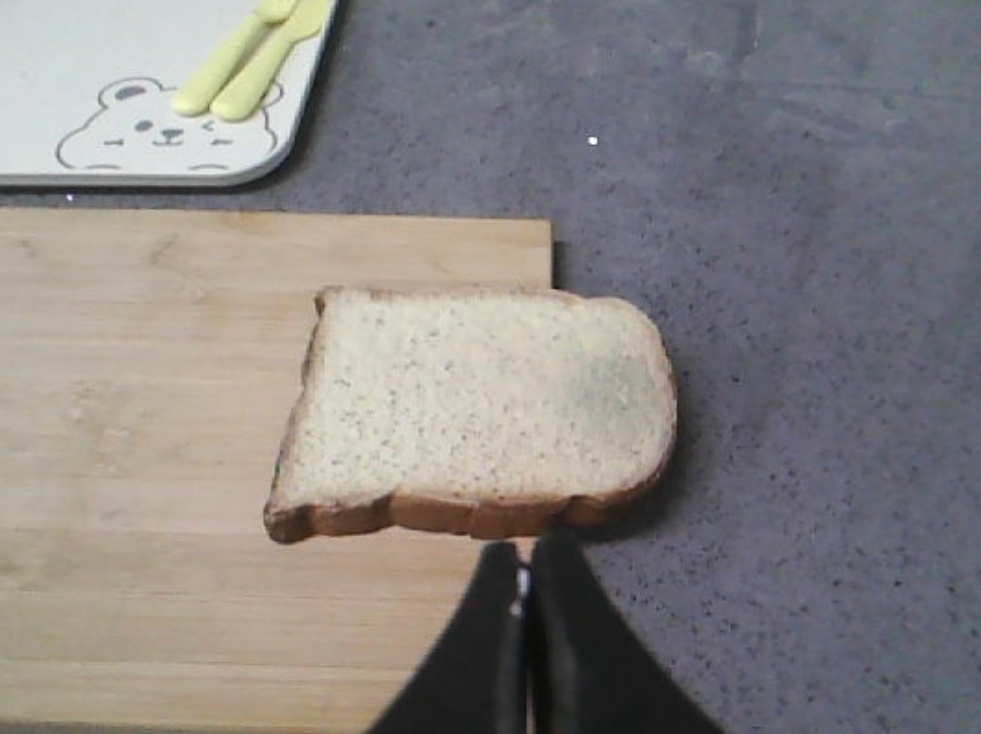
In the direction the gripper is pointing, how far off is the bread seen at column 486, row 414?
Close to 19.7 centimetres.

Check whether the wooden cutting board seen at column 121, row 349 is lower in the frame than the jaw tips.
No.

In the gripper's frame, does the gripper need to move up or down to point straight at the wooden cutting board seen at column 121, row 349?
You'd move down.

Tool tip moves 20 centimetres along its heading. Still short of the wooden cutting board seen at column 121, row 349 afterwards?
yes

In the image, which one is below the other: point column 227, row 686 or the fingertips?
In the image, point column 227, row 686 is below the fingertips.

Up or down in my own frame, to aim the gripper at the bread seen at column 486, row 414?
Move the gripper down.

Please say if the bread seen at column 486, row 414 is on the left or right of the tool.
Looks like left.

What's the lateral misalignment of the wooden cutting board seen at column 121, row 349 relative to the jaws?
Just about 16.5 centimetres left.

